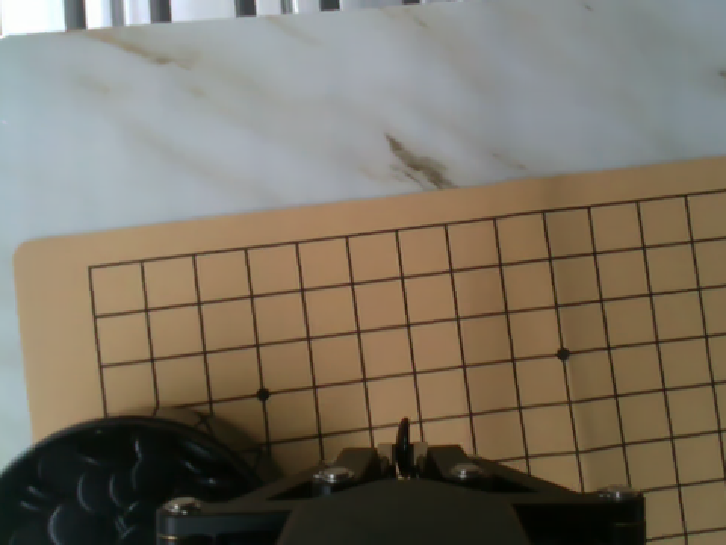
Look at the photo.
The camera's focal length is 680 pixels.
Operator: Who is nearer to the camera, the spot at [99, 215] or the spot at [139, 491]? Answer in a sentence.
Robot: When the spot at [99, 215] and the spot at [139, 491] are compared by distance to the camera, the closer is the spot at [139, 491].
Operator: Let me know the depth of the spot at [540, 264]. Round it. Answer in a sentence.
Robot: Relative to the camera, the spot at [540, 264] sits at a depth of 32 cm.
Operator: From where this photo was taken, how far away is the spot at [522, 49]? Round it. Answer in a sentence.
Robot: The depth of the spot at [522, 49] is 33 cm.
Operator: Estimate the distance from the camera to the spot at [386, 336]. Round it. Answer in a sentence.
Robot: Judging by eye, the spot at [386, 336] is 32 cm from the camera.
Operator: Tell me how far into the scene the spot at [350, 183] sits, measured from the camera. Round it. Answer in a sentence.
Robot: The camera sees the spot at [350, 183] at a depth of 33 cm.
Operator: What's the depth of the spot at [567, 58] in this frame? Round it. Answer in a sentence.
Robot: The estimated depth of the spot at [567, 58] from the camera is 33 cm.
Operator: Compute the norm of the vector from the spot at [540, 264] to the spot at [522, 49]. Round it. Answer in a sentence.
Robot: The estimated distance from the spot at [522, 49] to the spot at [540, 264] is 10 cm.
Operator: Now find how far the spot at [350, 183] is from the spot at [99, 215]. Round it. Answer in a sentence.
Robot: The straight-line distance between the spot at [99, 215] and the spot at [350, 183] is 12 cm.
